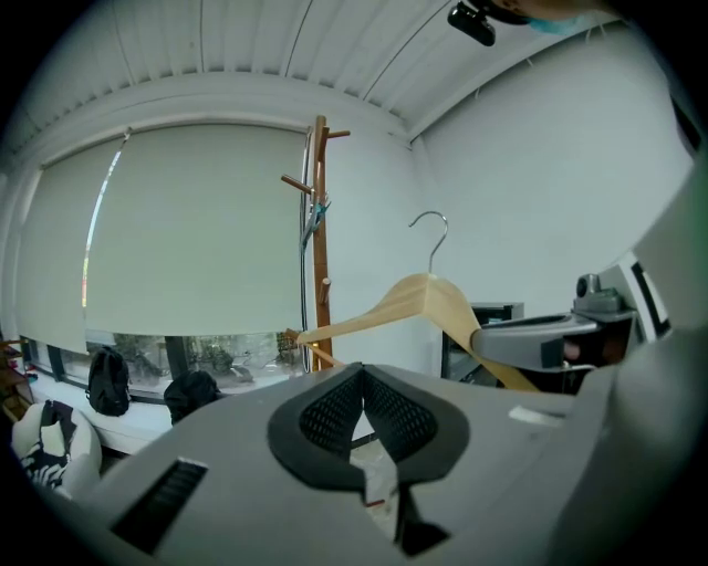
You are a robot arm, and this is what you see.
estimated depth of the surface at (x=316, y=215) - 29 cm.
distance to the surface at (x=309, y=169) minus distance to the surface at (x=319, y=259) - 74 cm.
the surface at (x=383, y=176) camera distance - 126 cm.
camera depth of the surface at (x=373, y=243) - 115 cm.
lens-to-surface at (x=289, y=316) distance - 105 cm.
depth at the surface at (x=239, y=338) - 95 cm.
the surface at (x=289, y=316) to the surface at (x=319, y=259) straight line - 80 cm.
range the surface at (x=309, y=169) to the surface at (x=373, y=243) - 77 cm.
